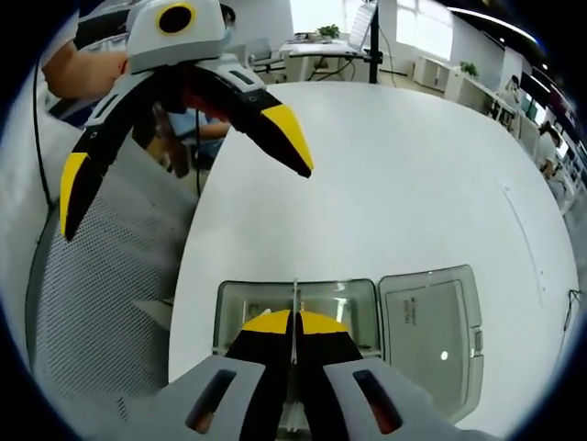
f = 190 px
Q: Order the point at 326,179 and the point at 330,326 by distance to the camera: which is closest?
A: The point at 330,326.
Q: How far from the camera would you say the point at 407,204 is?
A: 21.6 cm.
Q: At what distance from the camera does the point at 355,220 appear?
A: 21.1 cm.
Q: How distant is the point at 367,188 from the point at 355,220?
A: 5.3 cm.
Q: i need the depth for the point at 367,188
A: 23.4 cm.
